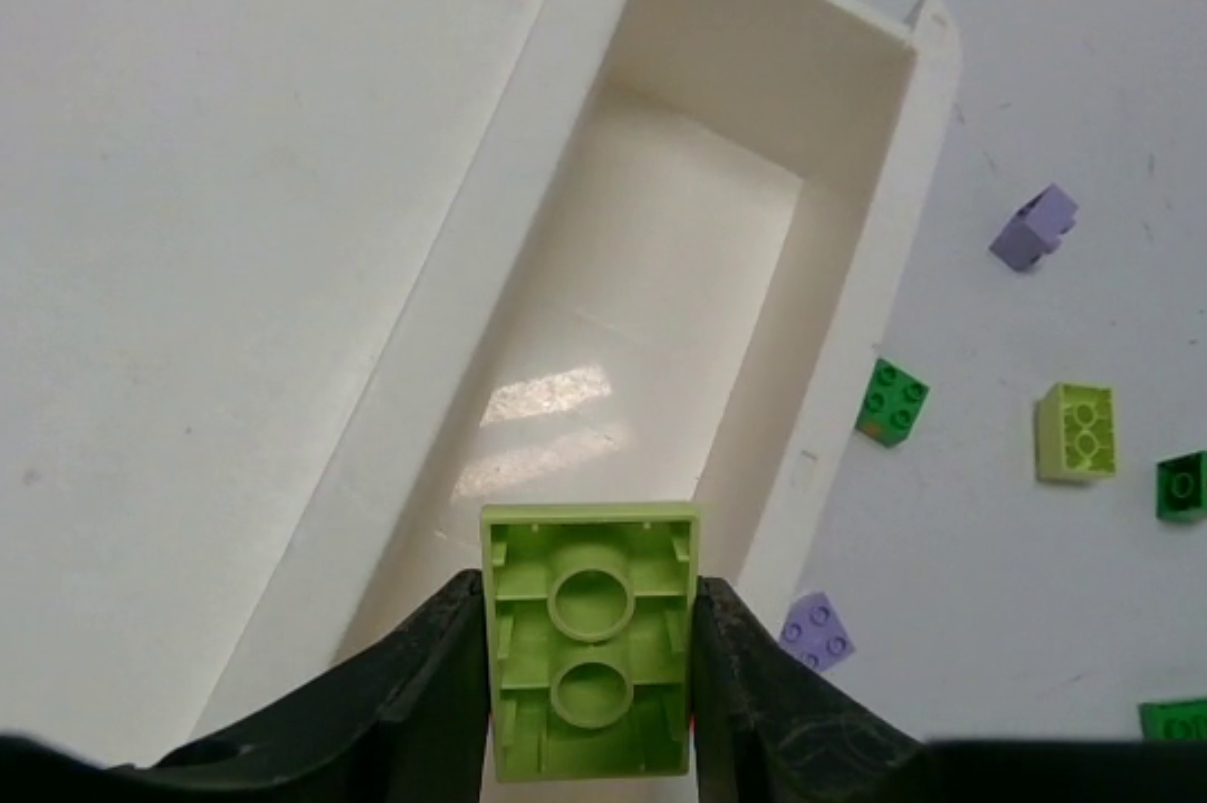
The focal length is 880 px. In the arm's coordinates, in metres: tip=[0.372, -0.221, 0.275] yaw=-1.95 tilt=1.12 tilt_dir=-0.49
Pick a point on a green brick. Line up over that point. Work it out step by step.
Green brick: pixel (590, 583)
Where the gripper would land: (594, 595)
Error right in the picture ≈ -0.002 m
Error up in the picture ≈ 0.000 m
Picture right, in the arm's axes = (cos(yaw), sin(yaw)) = (cos(-1.95), sin(-1.95)) = (-0.370, -0.929)
Picture up, in the arm's axes = (-sin(yaw), cos(yaw)) = (0.929, -0.370)
Move = error right · picture right + error up · picture up = -0.002 · (-0.370, -0.929) + 0.000 · (0.929, -0.370) = (0.001, 0.002) m
New position = tip + move = (0.372, -0.221) + (0.001, 0.002) = (0.373, -0.219) m
Length of the move = √(0.001² + 0.002²) = 0.002 m
Lined up before the move (within 0.02 m)? 0.002 < 0.02, so yes
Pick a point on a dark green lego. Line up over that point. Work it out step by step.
Dark green lego: pixel (1194, 482)
Where the gripper would land: (594, 595)
Error right in the picture ≈ 0.359 m
Error up in the picture ≈ 0.093 m
Picture right, in the arm's axes = (cos(yaw), sin(yaw)) = (cos(-1.95), sin(-1.95)) = (-0.370, -0.929)
Picture up, in the arm's axes = (-sin(yaw), cos(yaw)) = (0.929, -0.370)
Move = error right · picture right + error up · picture up = 0.359 · (-0.370, -0.929) + 0.093 · (0.929, -0.370) = (-0.046, -0.368) m
New position = tip + move = (0.372, -0.221) + (-0.046, -0.368) = (0.326, -0.589) m
Length of the move = √((-0.046)² + (-0.368)²) = 0.371 m
Lined up before the move (within 0.02 m)? 0.371 ≥ 0.02, so no
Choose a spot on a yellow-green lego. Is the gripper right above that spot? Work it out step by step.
Yellow-green lego: pixel (1076, 442)
Where the gripper would land: (594, 595)
Error right in the picture ≈ 0.293 m
Error up in the picture ≈ 0.110 m
Picture right, in the arm's axes = (cos(yaw), sin(yaw)) = (cos(-1.95), sin(-1.95)) = (-0.370, -0.929)
Picture up, in the arm's axes = (-sin(yaw), cos(yaw)) = (0.929, -0.370)
Move = error right · picture right + error up · picture up = 0.293 · (-0.370, -0.929) + 0.110 · (0.929, -0.370) = (-0.006, -0.313) m
New position = tip + move = (0.372, -0.221) + (-0.006, -0.313) = (0.366, -0.534) m
Length of the move = √((-0.006)² + (-0.313)²) = 0.313 m
Lined up (within 0.02 m)? 0.313 ≥ 0.02, so no
